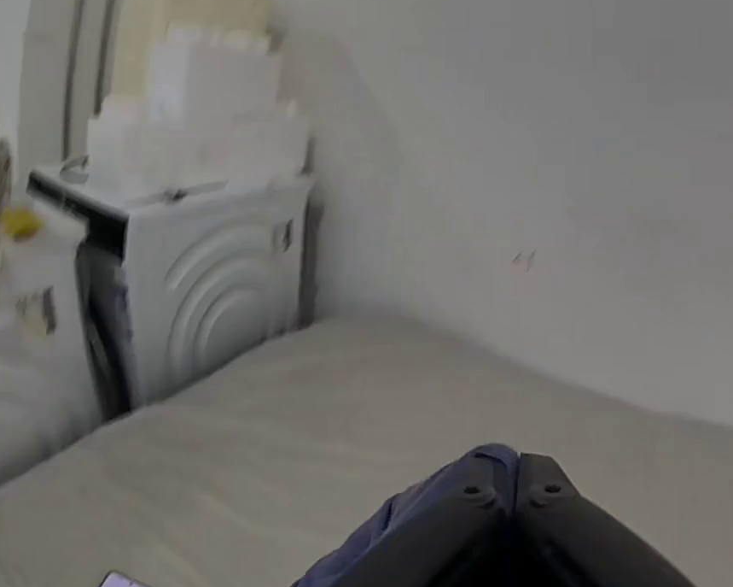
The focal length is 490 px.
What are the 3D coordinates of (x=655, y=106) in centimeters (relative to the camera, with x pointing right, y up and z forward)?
(61.3, 41.1, 86.2)

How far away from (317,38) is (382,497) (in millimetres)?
1228

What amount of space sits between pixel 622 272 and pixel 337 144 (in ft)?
2.83

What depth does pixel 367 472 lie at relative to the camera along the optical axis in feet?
2.60

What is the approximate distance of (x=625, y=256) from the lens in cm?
99.5

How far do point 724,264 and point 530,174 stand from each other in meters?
0.51

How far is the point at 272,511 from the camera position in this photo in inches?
27.50

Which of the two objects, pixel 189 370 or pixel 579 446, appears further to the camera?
pixel 189 370

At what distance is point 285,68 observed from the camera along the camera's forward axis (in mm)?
1414

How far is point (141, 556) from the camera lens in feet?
1.93

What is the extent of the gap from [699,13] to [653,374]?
2.867 feet

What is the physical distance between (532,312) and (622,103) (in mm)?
559

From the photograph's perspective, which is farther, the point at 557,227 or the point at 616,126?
the point at 557,227

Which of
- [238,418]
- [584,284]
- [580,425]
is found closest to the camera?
[238,418]

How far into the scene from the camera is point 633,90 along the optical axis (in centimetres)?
88.1

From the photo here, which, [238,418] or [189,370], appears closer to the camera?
[238,418]

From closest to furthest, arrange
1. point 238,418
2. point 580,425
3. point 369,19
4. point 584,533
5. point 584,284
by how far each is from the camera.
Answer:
point 584,533 < point 238,418 < point 580,425 < point 584,284 < point 369,19

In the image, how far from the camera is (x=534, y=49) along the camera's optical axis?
0.98 meters

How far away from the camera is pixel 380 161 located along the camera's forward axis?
130.0 cm

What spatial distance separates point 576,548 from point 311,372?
1.01 meters

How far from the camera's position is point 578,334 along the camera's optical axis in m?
1.11

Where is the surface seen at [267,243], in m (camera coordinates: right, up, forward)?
(-0.255, 0.123, 1.230)

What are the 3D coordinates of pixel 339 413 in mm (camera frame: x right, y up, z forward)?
(-59, -232, 935)
